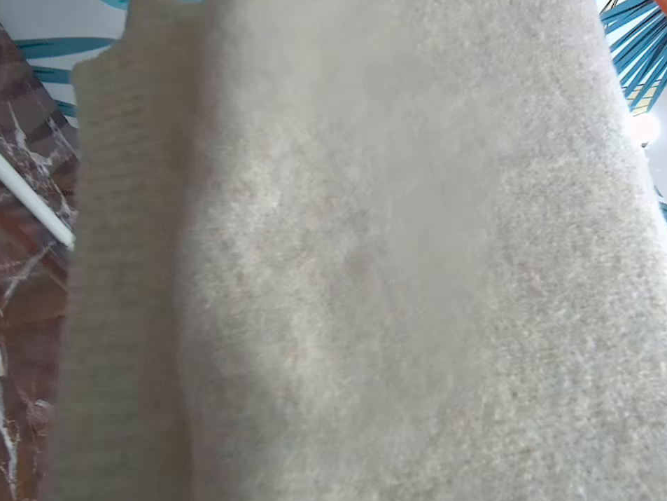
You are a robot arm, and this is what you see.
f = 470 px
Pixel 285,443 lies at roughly eleven centimetres from the camera.
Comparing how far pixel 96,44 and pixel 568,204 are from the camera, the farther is pixel 96,44.
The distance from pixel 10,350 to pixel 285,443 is thirty-seven centimetres.
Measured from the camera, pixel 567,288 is fourteen centimetres away.
